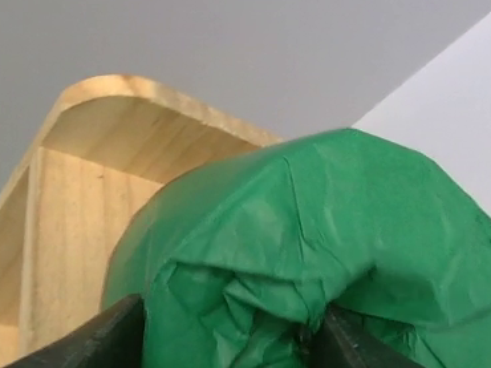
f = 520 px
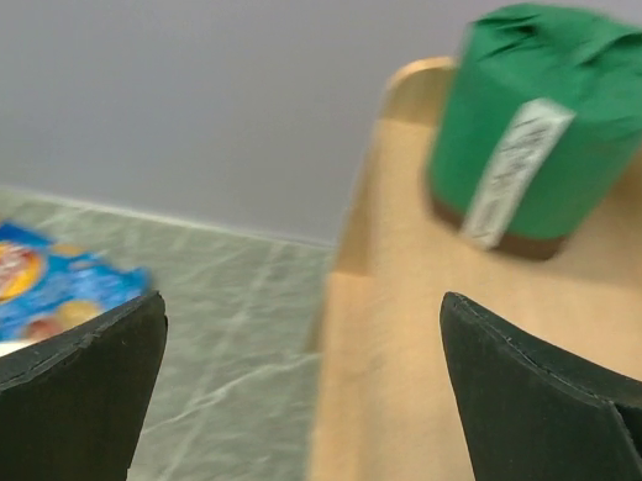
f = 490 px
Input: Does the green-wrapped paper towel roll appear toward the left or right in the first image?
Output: right
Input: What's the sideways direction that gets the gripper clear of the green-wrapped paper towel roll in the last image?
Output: left
